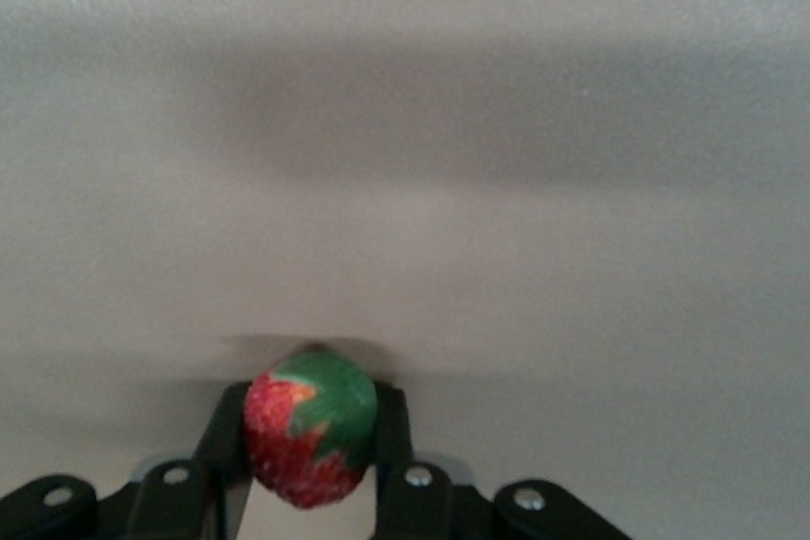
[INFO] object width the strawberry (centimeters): 3
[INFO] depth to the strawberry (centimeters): 13
